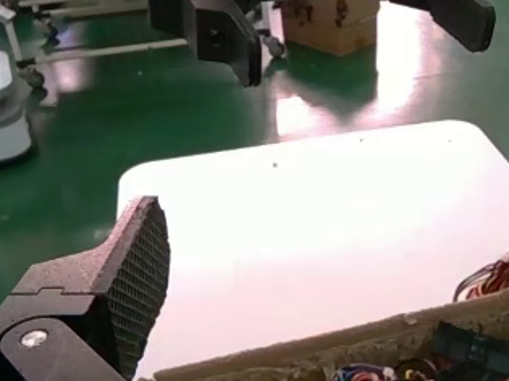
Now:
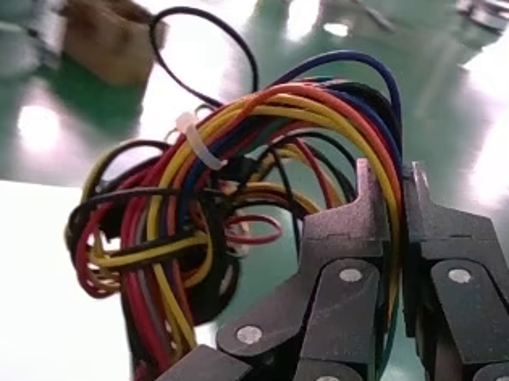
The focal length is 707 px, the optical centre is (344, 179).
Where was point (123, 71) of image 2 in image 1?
[349, 40]
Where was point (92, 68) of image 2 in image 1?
[319, 46]
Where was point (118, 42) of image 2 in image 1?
[337, 14]
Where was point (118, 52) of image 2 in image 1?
[339, 23]
